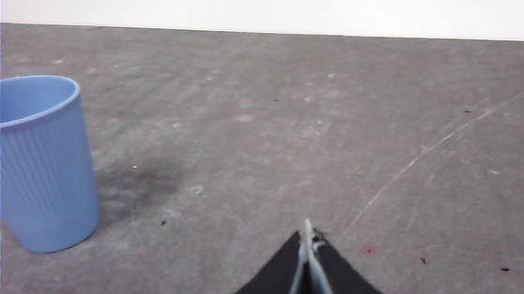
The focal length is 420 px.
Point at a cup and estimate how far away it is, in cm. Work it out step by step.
Pixel: (49, 196)
Edge pixels: (30, 76), (55, 250)
Size in the image = sqrt((55 - 30)^2 + (250 - 76)^2) = 176 px
True size ≈ 12.2 cm
Distance from the camera = focal length * true size / size in the image = 420 * 12.2 / 176 = 29.1 cm
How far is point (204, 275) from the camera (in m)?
0.28
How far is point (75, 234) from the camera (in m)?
0.30
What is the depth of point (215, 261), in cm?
29.2
